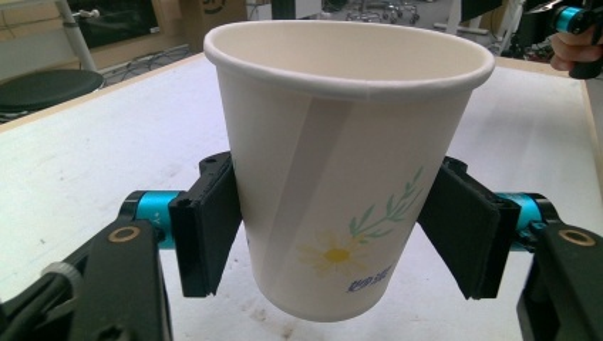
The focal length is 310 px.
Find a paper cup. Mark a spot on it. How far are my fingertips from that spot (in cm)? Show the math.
Where the fingertips would meet: pixel (327, 190), depth ≈ 11.4 cm
Paper cup: pixel (346, 93), depth ≈ 5.3 cm
Forward = object depth - fingertip depth = 5.3 - 11.4 = -6.1 cm
Right of the fingertips ≈ -0.2 cm
Down from the fingertips ≈ -2.1 cm
Straight-line distance = √(forward² + right² + down²) = √((-6.1)² + (-0.2)² + (-2.1)²) = 6.5 cm
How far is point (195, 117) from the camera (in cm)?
33.5
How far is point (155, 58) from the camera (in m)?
2.47
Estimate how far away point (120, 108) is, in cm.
35.4
